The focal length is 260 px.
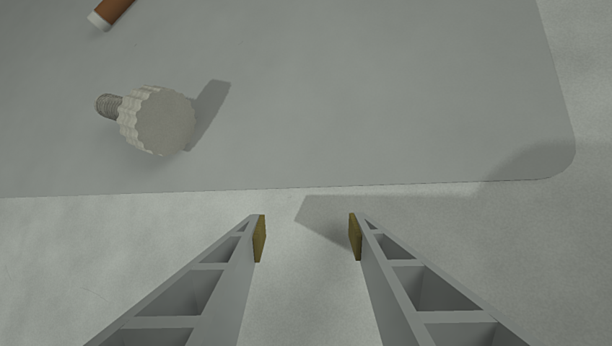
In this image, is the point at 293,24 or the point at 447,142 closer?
the point at 447,142

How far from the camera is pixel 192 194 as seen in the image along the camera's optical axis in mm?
154

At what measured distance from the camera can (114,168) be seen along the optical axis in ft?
0.589

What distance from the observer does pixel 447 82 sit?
0.126 metres

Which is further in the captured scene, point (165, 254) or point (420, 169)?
point (165, 254)

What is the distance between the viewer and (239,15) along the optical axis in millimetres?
187

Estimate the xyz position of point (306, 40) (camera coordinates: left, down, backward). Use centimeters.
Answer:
(0.0, -8.1, -16.1)

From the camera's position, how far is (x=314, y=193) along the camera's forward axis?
0.430 feet

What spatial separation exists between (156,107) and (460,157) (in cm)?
15.2

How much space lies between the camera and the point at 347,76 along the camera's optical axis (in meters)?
0.144

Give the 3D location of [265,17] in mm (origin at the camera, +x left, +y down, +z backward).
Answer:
(27, -106, -178)

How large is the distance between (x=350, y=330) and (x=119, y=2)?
11.86 inches

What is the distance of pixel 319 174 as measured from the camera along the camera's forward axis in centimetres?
13.2

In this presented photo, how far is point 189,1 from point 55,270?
217 mm

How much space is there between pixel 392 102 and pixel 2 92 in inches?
14.70

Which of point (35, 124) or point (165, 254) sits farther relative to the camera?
point (35, 124)

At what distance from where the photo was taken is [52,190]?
0.193 meters
